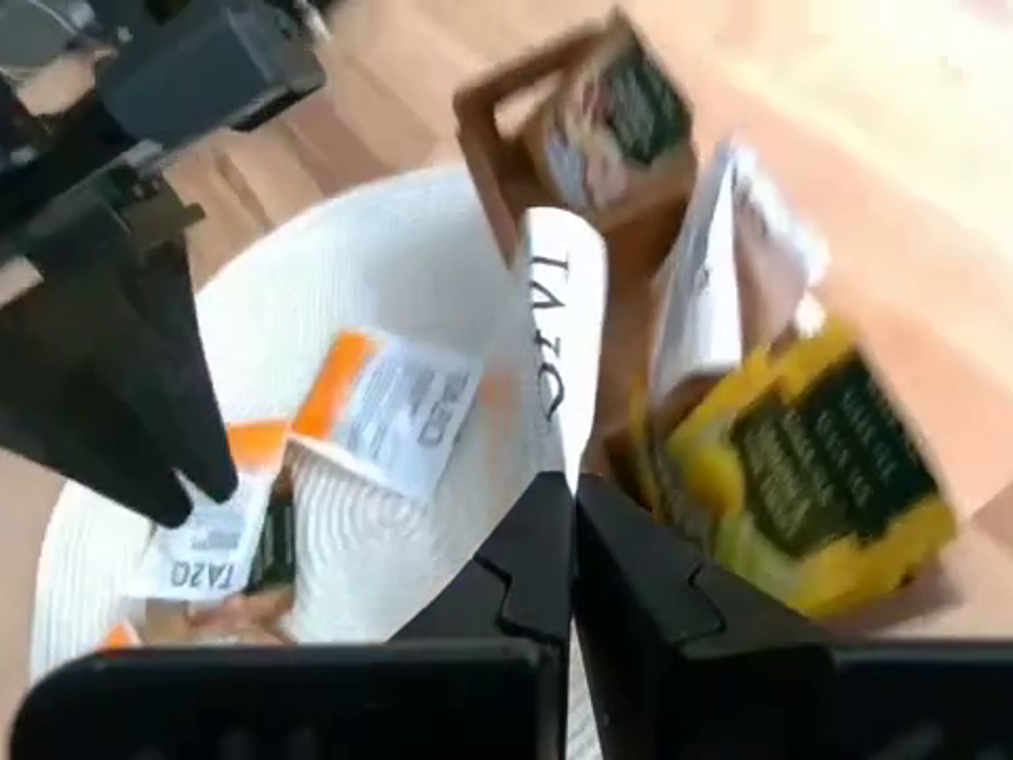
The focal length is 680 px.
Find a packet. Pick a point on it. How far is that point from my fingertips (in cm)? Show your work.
Where the fingertips would meet: at (575, 500), depth ≈ 10.9 cm
Packet: at (380, 419), depth ≈ 30.2 cm
Forward = object depth − fingertip depth = 30.2 − 10.9 = 19.3 cm
Right of the fingertips ≈ -6.7 cm
Down from the fingertips ≈ -0.3 cm
Distance = √(forward² + right² + down²) = √(19.3² + (-6.7)² + (-0.3)²) = 20.4 cm
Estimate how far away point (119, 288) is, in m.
0.168
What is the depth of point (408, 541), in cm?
27.5
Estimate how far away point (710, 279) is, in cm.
19.9
